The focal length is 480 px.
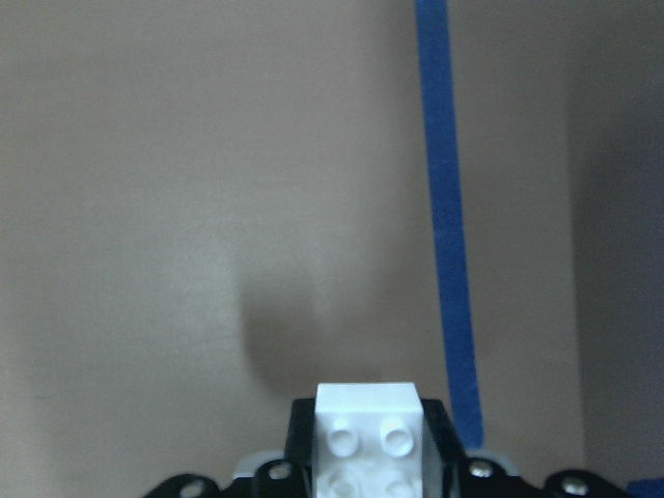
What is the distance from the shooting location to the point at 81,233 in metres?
0.17

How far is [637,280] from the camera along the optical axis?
16.7cm

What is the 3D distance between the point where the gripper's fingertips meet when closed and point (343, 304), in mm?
41

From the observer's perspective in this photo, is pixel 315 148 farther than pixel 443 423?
Yes

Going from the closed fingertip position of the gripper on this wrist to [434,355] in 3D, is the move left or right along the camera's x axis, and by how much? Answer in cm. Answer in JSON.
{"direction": "right", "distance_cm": 2.3}

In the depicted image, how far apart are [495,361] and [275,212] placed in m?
0.10

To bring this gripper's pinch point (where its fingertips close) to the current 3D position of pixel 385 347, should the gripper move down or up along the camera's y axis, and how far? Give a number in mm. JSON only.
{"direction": "up", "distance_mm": 23}

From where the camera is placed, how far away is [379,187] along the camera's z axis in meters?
0.17

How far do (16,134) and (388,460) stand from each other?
164mm

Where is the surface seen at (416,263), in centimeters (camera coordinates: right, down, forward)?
(2.9, 0.4, 16.8)

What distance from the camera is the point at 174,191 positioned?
16.6cm

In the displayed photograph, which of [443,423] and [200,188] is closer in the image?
[443,423]

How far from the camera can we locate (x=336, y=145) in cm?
16.3

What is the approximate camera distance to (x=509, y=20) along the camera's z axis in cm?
15.6

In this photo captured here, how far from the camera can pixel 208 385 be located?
0.18 metres

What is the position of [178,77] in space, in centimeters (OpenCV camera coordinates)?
(-5.2, -5.8, 16.1)

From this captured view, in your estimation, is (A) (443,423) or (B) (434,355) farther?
(B) (434,355)

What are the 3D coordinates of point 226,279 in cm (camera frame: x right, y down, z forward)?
(-3.8, 1.0, 17.0)

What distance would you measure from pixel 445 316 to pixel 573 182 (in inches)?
2.48

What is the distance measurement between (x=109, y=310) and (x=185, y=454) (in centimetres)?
6.1

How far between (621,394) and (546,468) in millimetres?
38

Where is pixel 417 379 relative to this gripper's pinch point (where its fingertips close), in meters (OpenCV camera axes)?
(0.018, -0.011, 0.014)

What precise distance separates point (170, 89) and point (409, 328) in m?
0.12

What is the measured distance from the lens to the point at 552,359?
0.17m

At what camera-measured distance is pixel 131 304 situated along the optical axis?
17.2cm
